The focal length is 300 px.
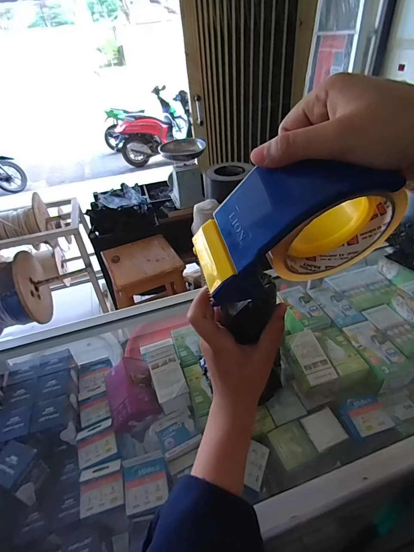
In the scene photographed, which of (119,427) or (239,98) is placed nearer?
(119,427)

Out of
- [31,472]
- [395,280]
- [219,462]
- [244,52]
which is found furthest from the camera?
[244,52]

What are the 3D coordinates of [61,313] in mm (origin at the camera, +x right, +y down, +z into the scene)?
(-1054, 274, 2209)

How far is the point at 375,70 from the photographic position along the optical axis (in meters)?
1.51

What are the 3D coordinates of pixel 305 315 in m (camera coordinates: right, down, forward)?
(0.204, 0.082, 0.627)

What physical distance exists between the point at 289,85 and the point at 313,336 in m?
2.33

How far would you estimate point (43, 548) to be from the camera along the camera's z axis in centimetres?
46.0

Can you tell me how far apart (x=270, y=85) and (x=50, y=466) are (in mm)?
2552

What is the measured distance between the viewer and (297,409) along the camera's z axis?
54.0cm

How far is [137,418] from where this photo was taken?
519 mm

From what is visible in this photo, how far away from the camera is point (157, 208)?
1.90m

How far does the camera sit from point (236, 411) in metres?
0.28

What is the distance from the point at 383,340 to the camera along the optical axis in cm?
56.6

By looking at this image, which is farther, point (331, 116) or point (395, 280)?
point (395, 280)

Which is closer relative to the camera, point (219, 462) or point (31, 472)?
point (219, 462)

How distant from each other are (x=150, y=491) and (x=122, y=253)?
1.17m

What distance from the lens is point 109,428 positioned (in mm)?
523

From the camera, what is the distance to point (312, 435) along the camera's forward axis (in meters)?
0.51

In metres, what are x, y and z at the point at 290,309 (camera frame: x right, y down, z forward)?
(0.179, 0.071, 0.648)

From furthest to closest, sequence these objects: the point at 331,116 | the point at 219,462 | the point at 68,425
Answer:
the point at 68,425
the point at 219,462
the point at 331,116

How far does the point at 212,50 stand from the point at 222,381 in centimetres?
229.7

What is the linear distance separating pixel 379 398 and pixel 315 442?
5.53 inches

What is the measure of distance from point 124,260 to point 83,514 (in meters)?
1.13
